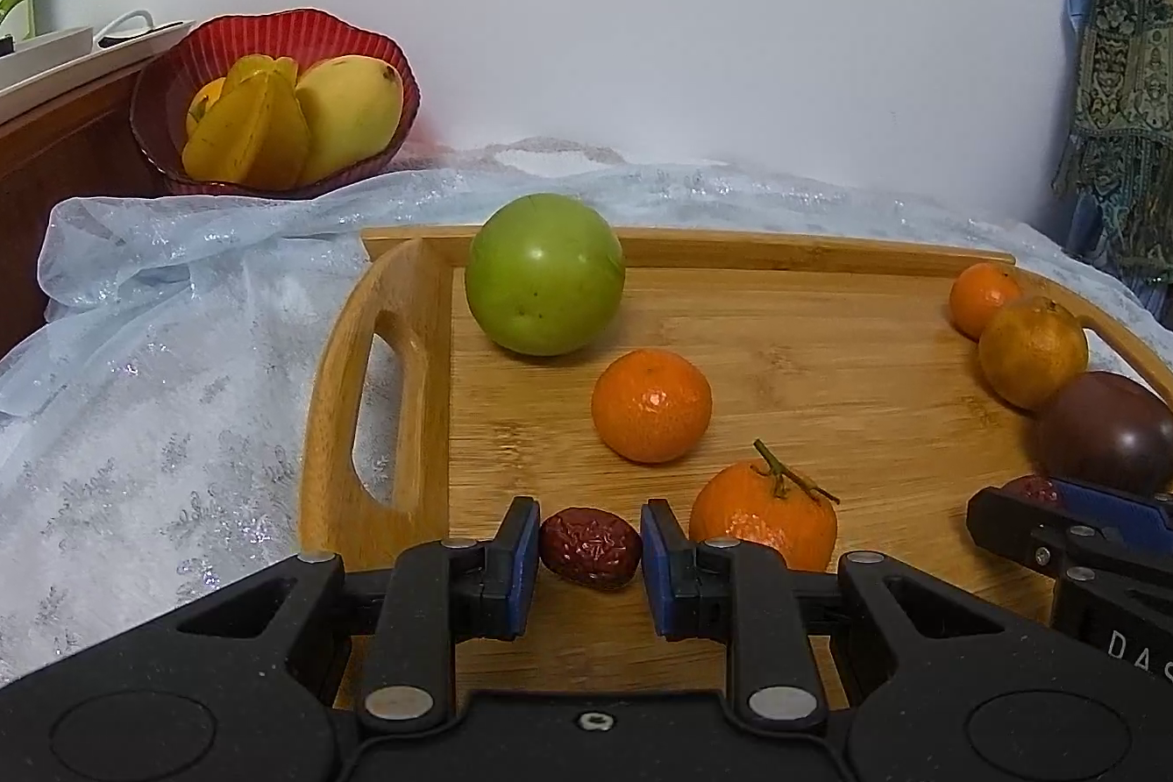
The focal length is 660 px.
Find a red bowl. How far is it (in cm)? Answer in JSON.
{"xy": [160, 93], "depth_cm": 37.2}
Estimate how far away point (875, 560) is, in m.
0.094
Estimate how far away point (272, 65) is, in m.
0.318
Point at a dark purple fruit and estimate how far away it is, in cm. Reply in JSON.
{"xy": [1112, 432], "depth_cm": 17.9}
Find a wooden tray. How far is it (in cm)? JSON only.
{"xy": [818, 347], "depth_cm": 27.4}
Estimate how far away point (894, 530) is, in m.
0.192
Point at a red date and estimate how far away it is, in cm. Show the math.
Position in the image: (590, 546)
Edge pixels: (579, 585), (600, 509)
Span in pixels = sqrt((600 - 579)**2 + (585 - 509)**2) = 79 px
True span ~ 2.0 cm
Depth = focal length * true span / span in pixels = 660 * 2.0 / 79 = 16.7 cm
